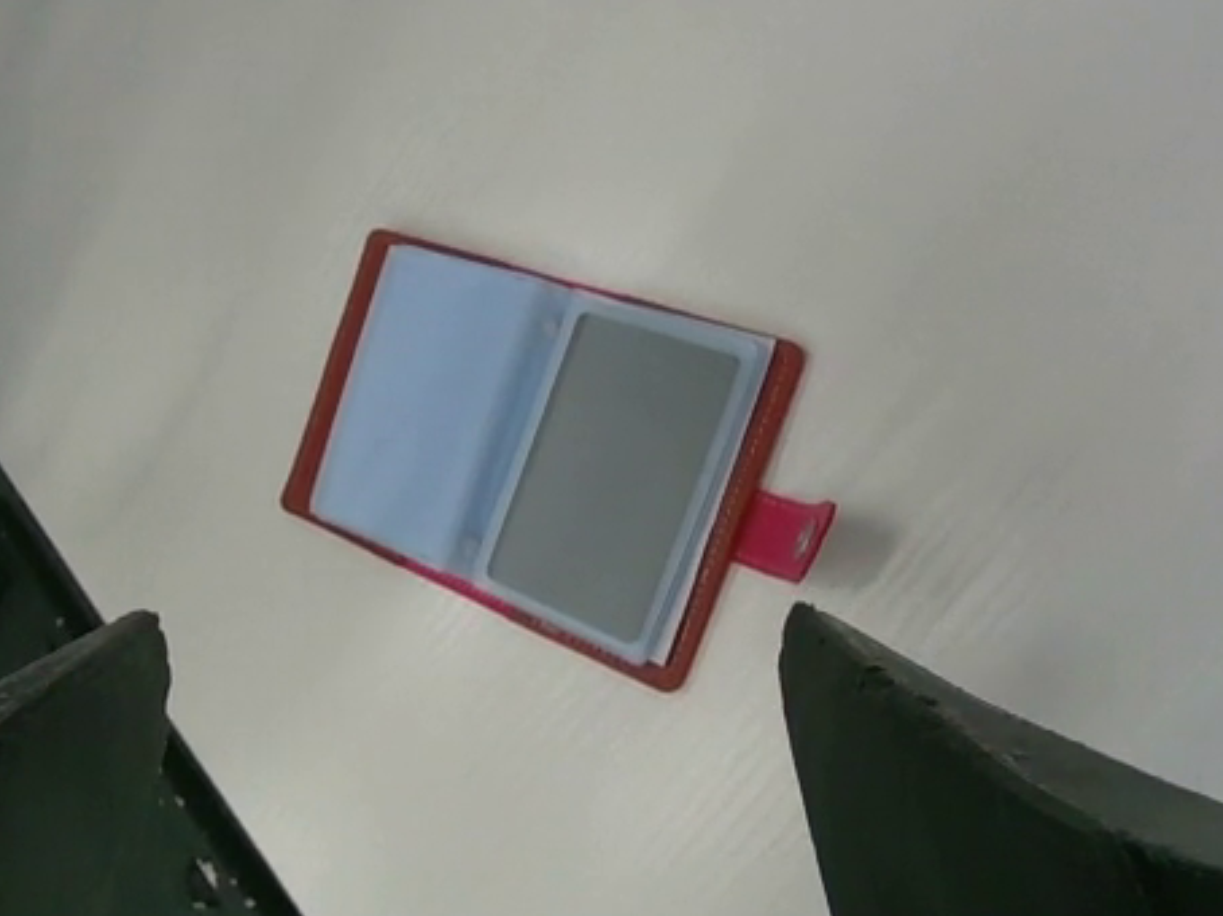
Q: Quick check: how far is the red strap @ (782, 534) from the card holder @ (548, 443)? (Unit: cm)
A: 7.5 cm
